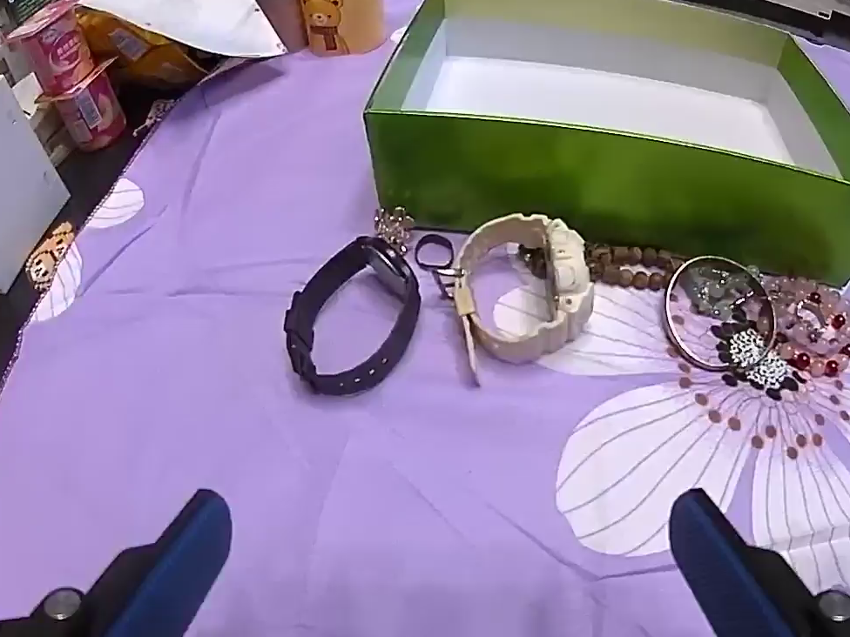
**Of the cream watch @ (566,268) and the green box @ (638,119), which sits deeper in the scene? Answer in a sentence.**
The green box lies farther out.

